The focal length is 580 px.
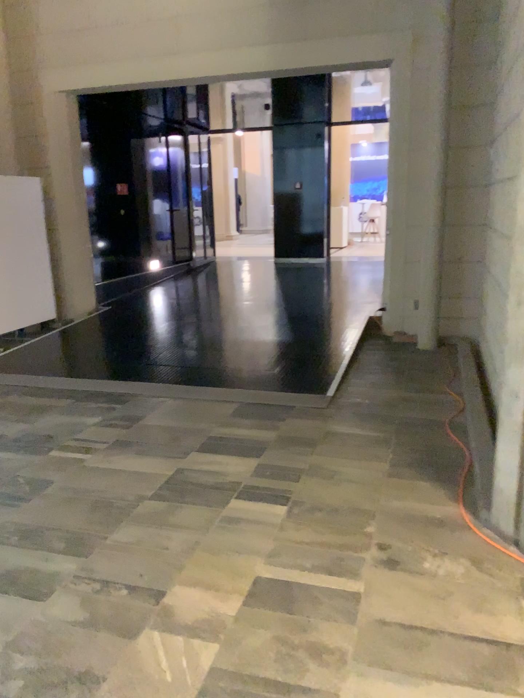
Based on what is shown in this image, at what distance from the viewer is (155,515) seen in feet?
9.56

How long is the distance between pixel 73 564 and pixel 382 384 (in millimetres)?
3037

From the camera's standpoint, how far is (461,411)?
163 inches

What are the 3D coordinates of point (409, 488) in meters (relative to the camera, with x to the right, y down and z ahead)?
(0.80, 0.79, 3.13)

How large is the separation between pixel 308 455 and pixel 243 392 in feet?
4.28

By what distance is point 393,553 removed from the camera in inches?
101

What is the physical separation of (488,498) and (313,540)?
0.88 meters

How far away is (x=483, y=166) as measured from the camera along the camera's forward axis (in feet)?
15.4

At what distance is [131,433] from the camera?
13.1 feet

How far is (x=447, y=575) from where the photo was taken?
7.90ft

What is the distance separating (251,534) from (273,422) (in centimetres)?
145

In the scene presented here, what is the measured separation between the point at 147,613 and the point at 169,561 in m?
0.33

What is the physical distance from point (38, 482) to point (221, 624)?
162cm

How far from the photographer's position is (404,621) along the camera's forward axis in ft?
7.07

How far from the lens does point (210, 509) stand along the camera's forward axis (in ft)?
9.73

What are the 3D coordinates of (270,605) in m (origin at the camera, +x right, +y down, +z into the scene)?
(0.04, 1.03, 2.25)

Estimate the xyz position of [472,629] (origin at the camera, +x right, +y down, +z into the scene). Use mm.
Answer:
(769, 1051, 2105)

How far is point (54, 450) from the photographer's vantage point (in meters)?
3.74
